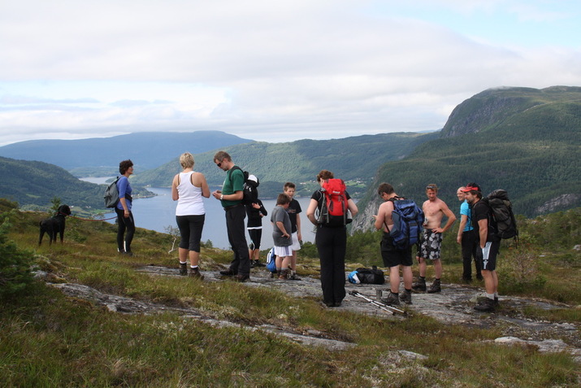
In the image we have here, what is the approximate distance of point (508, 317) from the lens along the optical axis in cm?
962

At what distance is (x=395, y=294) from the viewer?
996 centimetres

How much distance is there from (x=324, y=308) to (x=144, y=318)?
4189 millimetres

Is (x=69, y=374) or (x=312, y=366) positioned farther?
(x=312, y=366)

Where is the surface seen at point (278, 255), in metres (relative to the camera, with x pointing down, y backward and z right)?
(1.69, -12.48, -0.34)

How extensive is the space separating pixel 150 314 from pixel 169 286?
5.67 ft

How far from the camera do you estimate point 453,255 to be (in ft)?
179

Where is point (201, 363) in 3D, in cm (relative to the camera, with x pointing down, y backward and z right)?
(169, -450, -89)

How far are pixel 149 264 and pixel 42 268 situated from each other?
4.76 meters

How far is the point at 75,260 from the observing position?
32.3ft

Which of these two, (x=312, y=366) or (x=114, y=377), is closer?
(x=114, y=377)

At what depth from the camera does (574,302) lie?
38.0ft

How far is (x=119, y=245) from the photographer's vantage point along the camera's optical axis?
1355cm

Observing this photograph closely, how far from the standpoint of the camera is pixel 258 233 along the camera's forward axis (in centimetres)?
1367

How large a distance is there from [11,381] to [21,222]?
24205mm

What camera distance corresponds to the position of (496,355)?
617 cm

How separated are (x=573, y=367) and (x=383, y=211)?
451 centimetres

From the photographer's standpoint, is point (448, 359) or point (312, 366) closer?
point (312, 366)

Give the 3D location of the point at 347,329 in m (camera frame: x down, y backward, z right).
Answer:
(2.20, -7.37, 0.93)

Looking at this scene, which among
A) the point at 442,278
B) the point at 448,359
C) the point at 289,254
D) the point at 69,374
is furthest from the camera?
the point at 442,278

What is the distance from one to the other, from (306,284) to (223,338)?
707 cm

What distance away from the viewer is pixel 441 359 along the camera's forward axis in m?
5.75

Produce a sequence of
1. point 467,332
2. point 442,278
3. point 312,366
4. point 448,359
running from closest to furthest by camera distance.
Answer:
1. point 312,366
2. point 448,359
3. point 467,332
4. point 442,278
